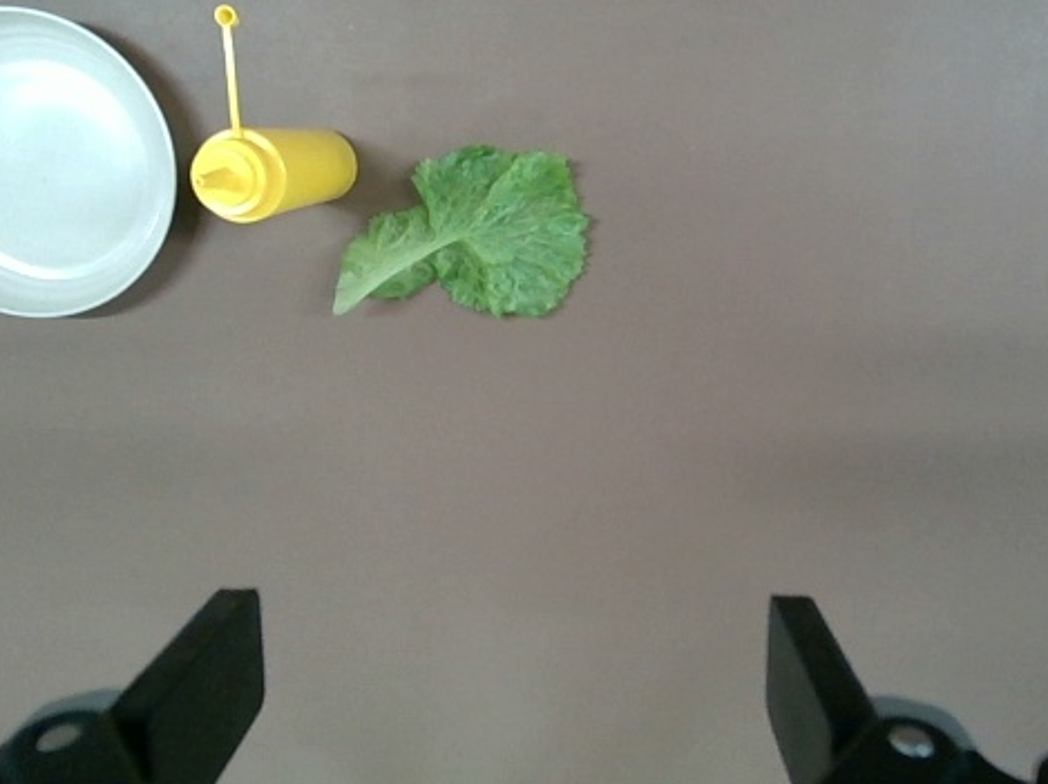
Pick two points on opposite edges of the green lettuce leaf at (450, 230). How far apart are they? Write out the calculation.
True size: about 14.0 cm
Opposite edges: (368, 229), (585, 232)
Size in pixels = sqrt((585 - 368)^2 + (232 - 229)^2) = 217 px
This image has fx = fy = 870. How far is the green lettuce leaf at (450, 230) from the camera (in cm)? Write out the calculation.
Depth = focal length * true size / size in pixels = 870 * 14.0 / 217 = 56.1 cm
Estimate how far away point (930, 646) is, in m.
0.626
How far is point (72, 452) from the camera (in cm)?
61.3
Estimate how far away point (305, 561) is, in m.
0.625
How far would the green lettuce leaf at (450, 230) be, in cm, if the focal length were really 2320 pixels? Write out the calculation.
Depth = focal length * true size / size in pixels = 2320 * 14.0 / 217 = 149.7 cm
